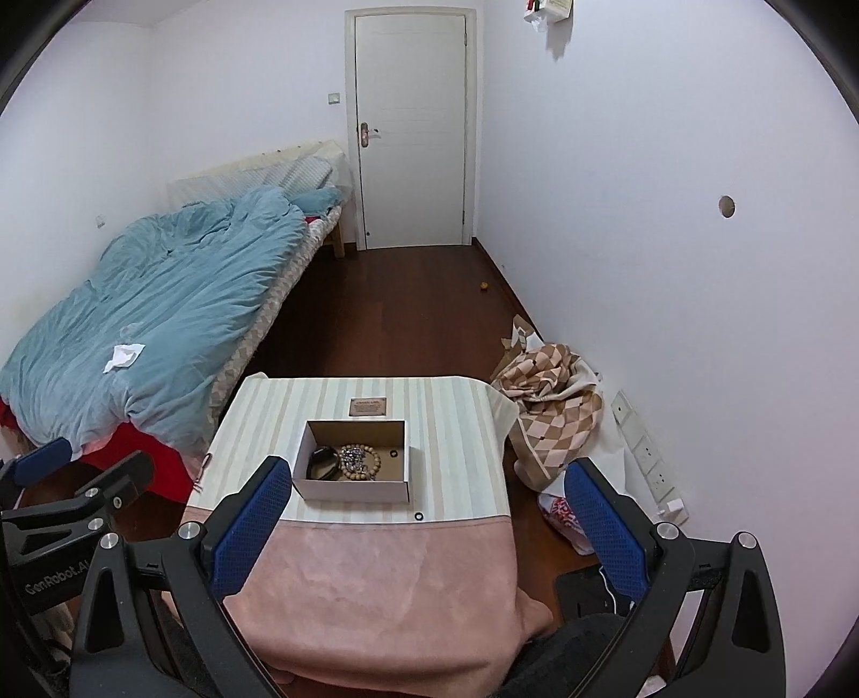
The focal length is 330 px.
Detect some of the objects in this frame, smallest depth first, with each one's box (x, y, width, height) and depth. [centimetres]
beaded bracelet: [338, 444, 43, 37], 55.2 cm
white cardboard box: [293, 420, 118, 84], 57.3 cm
brown leather patch: [349, 397, 38, 20], 66.4 cm
white power strip: [612, 391, 77, 135], 66.5 cm
brown checkered blanket: [492, 344, 111, 147], 94.2 cm
blue pillow: [290, 187, 54, 29], 179.2 cm
white door: [355, 14, 112, 235], 201.5 cm

